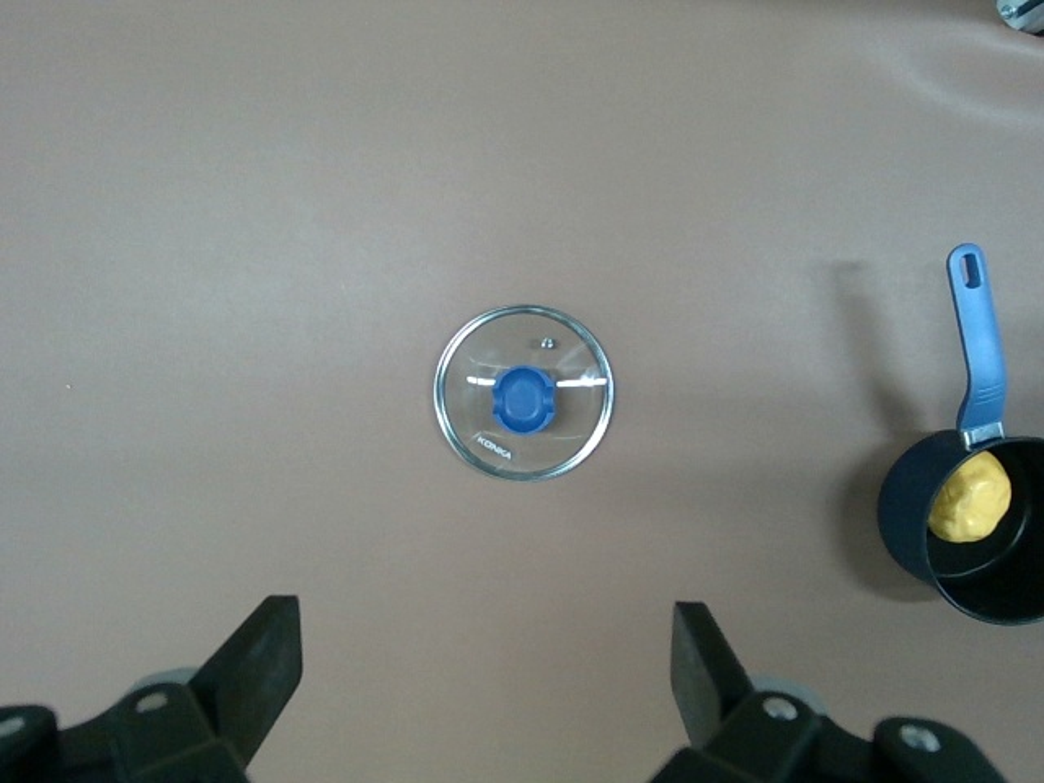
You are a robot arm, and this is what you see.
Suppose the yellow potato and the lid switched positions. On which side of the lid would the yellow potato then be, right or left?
left
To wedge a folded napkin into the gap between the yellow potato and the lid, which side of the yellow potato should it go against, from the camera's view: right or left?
left
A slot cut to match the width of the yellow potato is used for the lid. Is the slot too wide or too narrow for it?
too narrow
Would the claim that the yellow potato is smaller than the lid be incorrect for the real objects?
no
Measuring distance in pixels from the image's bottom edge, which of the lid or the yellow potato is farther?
the lid
